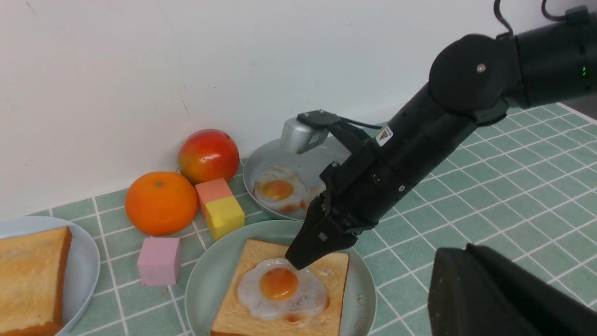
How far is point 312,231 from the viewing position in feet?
1.262

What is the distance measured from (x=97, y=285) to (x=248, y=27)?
1.131ft

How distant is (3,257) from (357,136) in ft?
1.219

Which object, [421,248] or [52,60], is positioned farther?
[421,248]

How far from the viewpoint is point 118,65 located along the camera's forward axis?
47.5 centimetres

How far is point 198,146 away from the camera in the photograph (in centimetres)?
52.1

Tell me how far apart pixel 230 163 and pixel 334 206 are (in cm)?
21.8

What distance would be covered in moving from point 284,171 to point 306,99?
128mm

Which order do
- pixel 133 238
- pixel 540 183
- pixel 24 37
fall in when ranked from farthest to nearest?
pixel 540 183 → pixel 133 238 → pixel 24 37

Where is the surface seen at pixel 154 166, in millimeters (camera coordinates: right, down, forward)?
(-199, -9, 572)

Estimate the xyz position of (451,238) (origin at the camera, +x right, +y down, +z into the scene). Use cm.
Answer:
(18.4, 8.0, 51.8)

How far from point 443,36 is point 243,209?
469mm

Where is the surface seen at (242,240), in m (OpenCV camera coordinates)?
(-0.067, 0.077, 0.480)

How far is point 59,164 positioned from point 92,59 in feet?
0.446

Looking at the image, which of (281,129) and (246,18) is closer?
(246,18)

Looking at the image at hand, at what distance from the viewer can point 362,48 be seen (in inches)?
25.54

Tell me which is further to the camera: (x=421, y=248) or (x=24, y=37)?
(x=421, y=248)

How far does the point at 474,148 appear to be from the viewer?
2.226 ft

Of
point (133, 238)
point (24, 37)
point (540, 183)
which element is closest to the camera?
point (24, 37)

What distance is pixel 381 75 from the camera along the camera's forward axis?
70.5cm

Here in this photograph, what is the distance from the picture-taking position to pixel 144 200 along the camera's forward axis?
466 millimetres

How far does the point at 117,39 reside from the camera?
0.459 m

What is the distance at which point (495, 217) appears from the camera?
55.3 cm
